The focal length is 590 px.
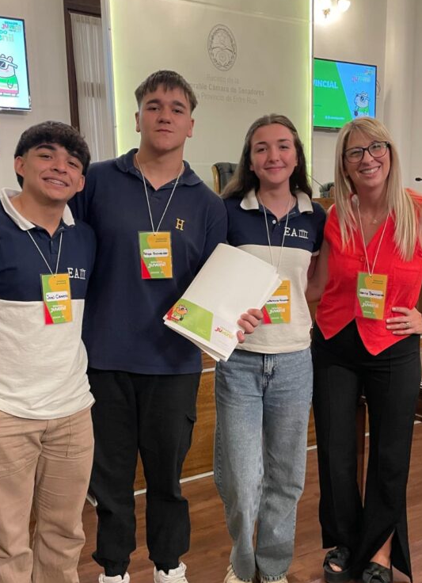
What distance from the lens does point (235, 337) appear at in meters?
1.58

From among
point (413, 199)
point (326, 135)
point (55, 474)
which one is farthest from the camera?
point (326, 135)

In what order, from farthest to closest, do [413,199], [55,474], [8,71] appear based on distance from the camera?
[8,71] → [413,199] → [55,474]

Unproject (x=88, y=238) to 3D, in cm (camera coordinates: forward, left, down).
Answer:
(160, 33, -14)

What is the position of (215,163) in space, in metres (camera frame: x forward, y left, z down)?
(4.83, -0.04, -1.03)

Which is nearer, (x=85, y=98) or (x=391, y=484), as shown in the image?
(x=391, y=484)

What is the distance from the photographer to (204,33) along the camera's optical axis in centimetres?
506

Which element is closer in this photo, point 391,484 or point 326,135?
point 391,484

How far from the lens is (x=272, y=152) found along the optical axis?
1.70 metres

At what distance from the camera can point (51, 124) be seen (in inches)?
59.8

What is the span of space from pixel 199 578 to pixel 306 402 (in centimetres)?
79

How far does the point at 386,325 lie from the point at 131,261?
2.59ft

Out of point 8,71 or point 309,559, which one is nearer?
point 309,559

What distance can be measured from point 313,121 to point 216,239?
4.53m

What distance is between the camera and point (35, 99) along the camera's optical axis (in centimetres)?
462

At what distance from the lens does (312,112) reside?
553cm

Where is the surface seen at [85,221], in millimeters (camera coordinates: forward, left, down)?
(1675, 352, -196)

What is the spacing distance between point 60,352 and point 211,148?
13.1ft

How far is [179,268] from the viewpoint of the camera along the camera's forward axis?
1668 mm

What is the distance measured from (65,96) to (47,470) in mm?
3823

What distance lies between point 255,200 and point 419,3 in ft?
18.8

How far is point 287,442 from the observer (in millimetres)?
1782

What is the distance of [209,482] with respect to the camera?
9.45 feet
